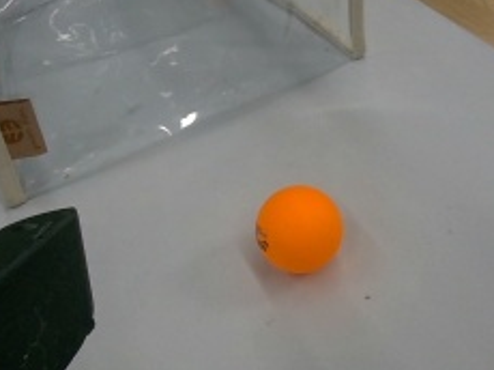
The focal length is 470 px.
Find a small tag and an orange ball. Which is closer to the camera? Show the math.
Small tag: at (16, 115), depth ≈ 22.4 cm
Orange ball: at (299, 220), depth ≈ 20.1 cm
Compare the depths: 20.1 < 22.4
Closer to the camera: orange ball
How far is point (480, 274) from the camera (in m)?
0.224
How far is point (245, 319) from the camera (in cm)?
21.2
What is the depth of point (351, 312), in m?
0.213
